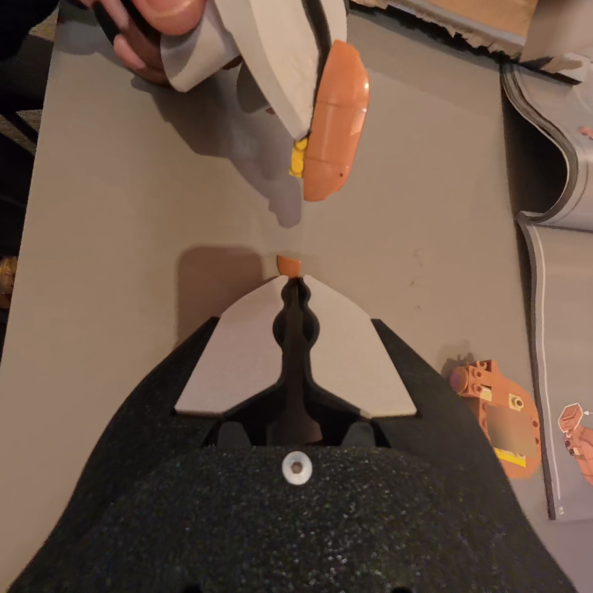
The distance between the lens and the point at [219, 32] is 8.0 centimeters.
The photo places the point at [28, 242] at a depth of 13.3 centimeters.
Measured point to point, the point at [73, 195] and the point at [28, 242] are 3.4 centimeters apart.
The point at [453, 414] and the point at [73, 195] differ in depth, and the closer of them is the point at [453, 414].
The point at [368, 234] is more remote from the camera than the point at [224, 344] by 8.0 centimeters.
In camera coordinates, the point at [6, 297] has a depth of 14.6 centimeters.
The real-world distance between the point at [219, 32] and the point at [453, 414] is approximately 13.3 centimeters.
